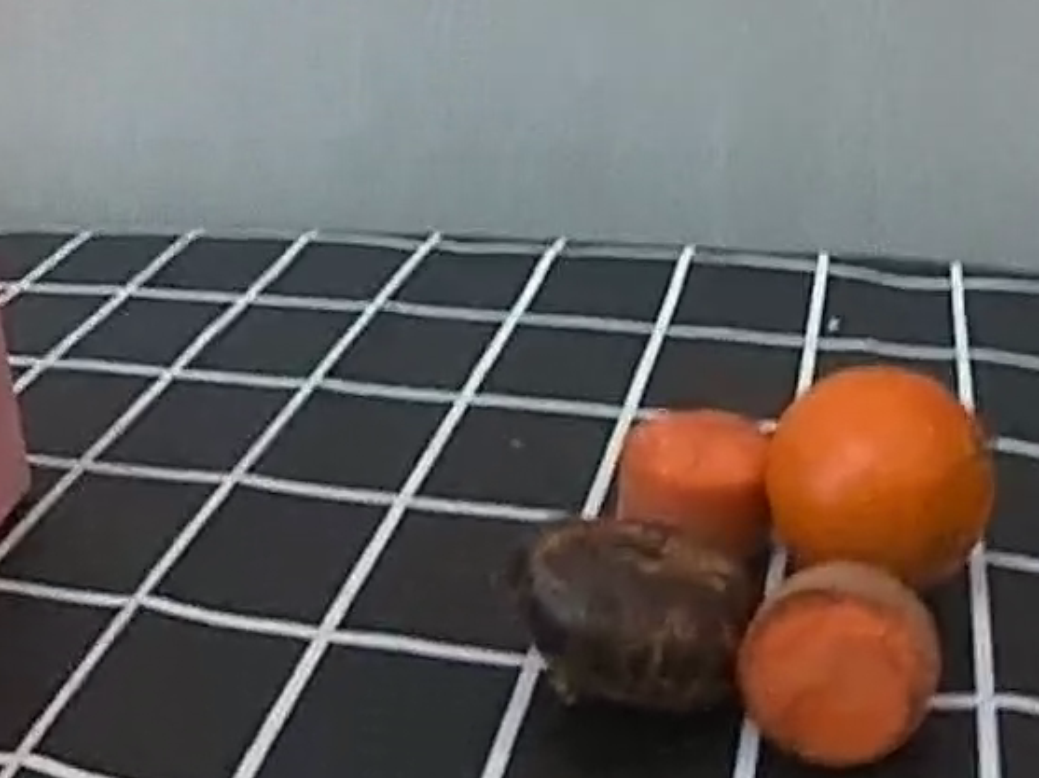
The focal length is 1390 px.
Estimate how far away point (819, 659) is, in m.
0.21
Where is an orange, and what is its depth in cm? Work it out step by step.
Position in the image: (875, 458)
Edge pixels: (768, 448), (993, 496)
Apparent span = √((993 − 768)² + (496 − 448)²) = 230 px
True span ≈ 4.1 cm
Distance = focal length × true span ÷ apparent span = 1390 × 4.1 ÷ 230 = 24.8 cm
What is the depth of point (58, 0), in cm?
43.0
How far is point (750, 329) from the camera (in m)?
0.37
